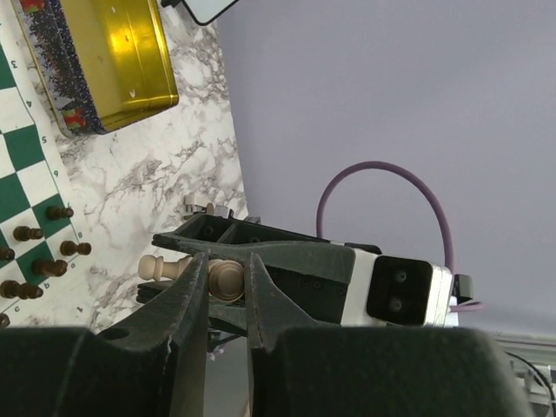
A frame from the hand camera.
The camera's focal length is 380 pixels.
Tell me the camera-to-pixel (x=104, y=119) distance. 435 mm
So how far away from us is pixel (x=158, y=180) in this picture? 561 mm
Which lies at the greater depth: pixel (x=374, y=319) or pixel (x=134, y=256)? pixel (x=134, y=256)
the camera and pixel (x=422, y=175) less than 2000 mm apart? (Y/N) Y
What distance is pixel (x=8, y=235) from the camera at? 328 mm
